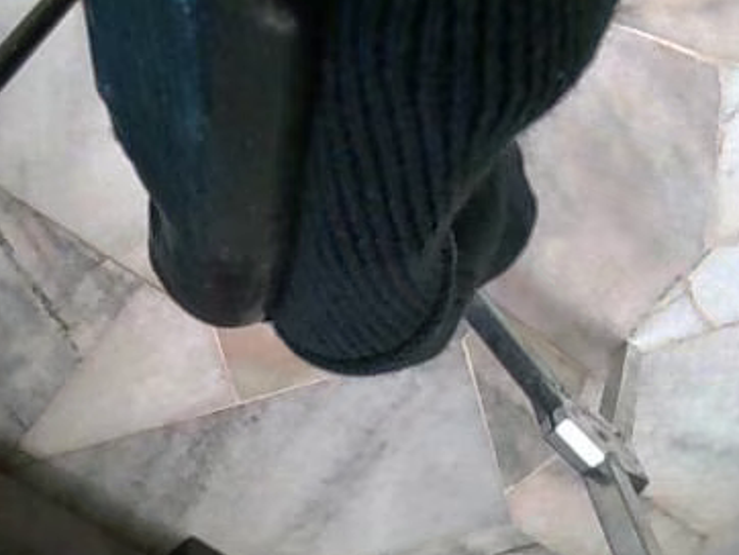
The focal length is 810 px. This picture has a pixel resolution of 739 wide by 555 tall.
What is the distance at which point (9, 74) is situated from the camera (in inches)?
21.79

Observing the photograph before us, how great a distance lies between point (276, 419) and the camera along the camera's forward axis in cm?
88.1

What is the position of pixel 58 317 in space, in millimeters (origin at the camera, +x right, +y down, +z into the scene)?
(-313, 39, 797)

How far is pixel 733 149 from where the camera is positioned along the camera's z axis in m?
0.781

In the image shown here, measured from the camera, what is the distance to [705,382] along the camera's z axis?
90.7 cm

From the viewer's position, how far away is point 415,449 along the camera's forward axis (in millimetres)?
919

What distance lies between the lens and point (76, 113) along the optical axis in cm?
70.7

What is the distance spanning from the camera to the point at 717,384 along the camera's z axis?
2.985 ft

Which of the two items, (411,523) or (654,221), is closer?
(654,221)

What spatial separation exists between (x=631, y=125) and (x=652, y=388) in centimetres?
29.6

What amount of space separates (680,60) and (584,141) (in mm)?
95

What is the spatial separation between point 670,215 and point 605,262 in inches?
2.73

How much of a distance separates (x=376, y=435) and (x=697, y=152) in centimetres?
41.6

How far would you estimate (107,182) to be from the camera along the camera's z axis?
73.8 centimetres

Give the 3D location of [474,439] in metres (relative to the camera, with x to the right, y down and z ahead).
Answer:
(0.115, 0.181, 0.919)

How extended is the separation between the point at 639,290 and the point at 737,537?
39.8cm

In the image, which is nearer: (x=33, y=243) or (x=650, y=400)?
(x=33, y=243)

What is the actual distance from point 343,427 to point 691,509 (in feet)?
1.418

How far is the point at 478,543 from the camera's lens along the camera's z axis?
1000mm

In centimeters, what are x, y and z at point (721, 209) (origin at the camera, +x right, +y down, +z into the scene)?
(32.0, -6.0, 80.9)
